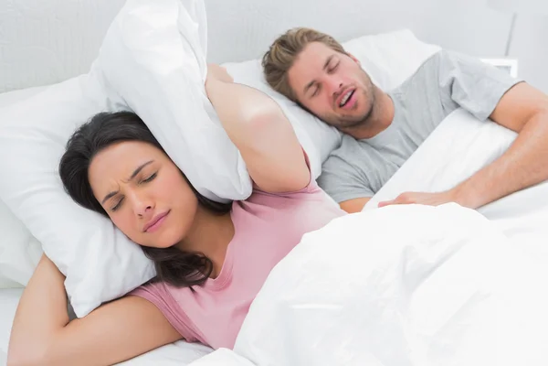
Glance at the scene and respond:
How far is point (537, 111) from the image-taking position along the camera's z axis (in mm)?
1206

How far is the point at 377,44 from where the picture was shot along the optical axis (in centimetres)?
164

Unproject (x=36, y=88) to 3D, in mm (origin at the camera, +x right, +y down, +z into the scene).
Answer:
(-522, -207, 1172)

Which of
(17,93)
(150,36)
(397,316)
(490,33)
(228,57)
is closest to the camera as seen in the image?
(397,316)

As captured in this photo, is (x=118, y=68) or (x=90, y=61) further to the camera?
(x=90, y=61)

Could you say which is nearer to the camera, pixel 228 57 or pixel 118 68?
pixel 118 68

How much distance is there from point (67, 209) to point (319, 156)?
63 cm

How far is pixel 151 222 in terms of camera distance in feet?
2.91

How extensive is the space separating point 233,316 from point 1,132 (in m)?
0.54

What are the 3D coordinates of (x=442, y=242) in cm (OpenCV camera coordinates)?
(24, 8, 76)

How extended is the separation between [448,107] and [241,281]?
0.77 meters

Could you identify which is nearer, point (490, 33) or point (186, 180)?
point (186, 180)

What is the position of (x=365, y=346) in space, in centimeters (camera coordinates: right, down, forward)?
(12, 21, 68)

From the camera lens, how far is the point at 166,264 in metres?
0.97

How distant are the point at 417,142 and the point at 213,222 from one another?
642 millimetres

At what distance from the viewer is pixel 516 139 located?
1186mm

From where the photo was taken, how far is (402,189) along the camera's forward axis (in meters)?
1.17

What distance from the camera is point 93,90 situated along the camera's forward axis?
3.48ft

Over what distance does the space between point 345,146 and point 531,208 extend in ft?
1.68

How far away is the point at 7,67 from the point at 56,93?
18cm

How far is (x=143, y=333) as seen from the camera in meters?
0.90

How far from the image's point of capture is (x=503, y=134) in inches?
48.2

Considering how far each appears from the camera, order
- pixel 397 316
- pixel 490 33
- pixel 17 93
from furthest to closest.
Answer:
pixel 490 33
pixel 17 93
pixel 397 316
